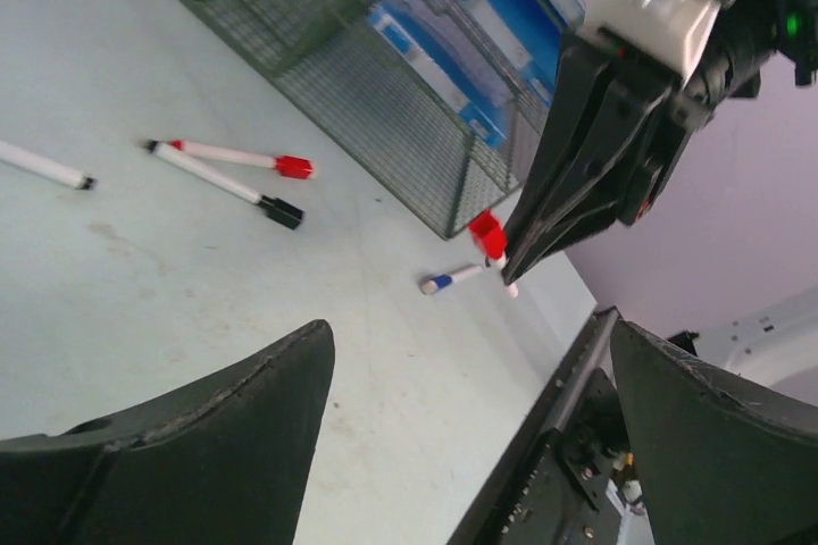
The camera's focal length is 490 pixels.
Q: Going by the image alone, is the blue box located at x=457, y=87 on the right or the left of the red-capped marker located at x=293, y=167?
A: right
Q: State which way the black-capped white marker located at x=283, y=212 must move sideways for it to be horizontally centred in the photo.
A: right
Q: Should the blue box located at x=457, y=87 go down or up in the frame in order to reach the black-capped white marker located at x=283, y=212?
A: down
